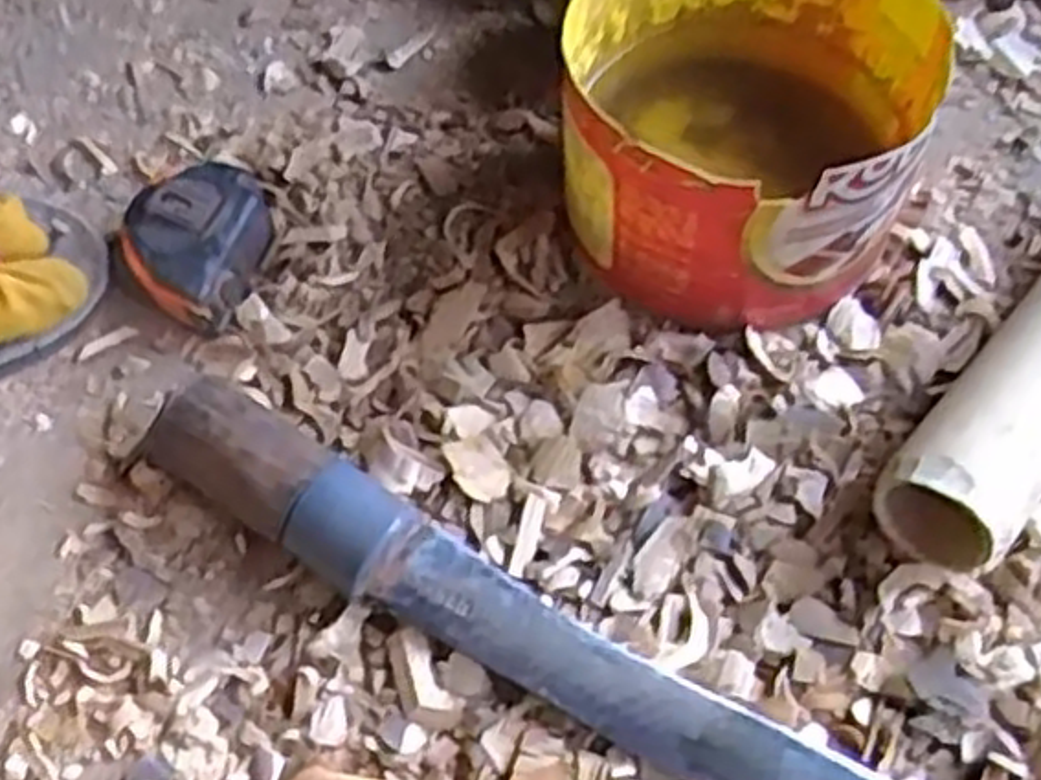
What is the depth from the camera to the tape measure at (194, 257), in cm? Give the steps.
Opposite edges: (241, 168), (156, 308)
Real size across the view ≈ 7.2 cm
Size in pixels = sqrt((241 - 156)^2 + (308 - 168)^2) = 164 px
Focal length ≈ 1210 px
Depth = focal length * real size / size in pixels = 1210 * 7.2 / 164 = 53.1 cm
